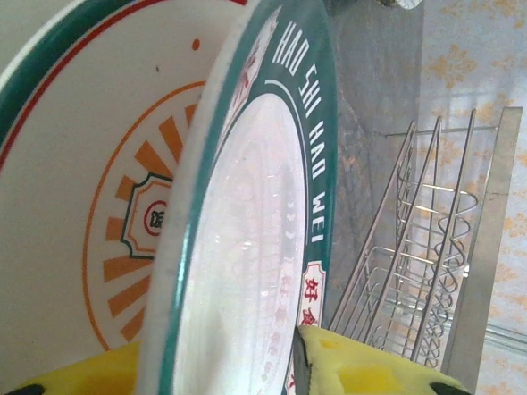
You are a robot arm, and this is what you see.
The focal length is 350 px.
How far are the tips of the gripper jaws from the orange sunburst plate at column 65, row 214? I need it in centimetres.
~5.6 cm

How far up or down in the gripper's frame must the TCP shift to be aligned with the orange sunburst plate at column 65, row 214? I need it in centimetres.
up by 3.5 cm

